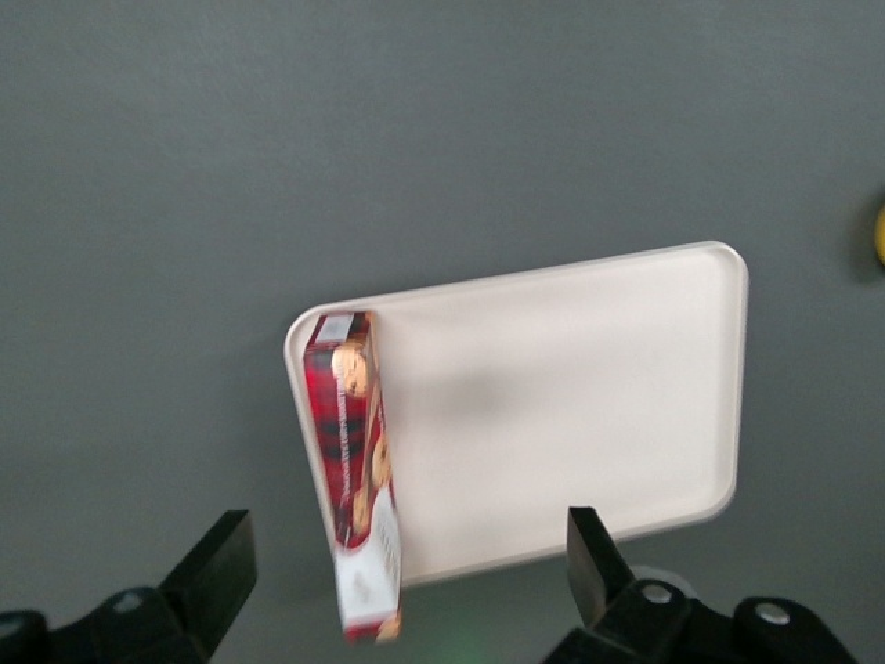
how far to strafe and how far to raise or lower to aim at the red cookie box at pixel (342, 372)
Round it.
=> left 4 cm and up 2 cm
Question for the scene: gripper goes 30 cm ahead in its facing direction — is the red cookie box at pixel (342, 372) still beyond it?
=> nope
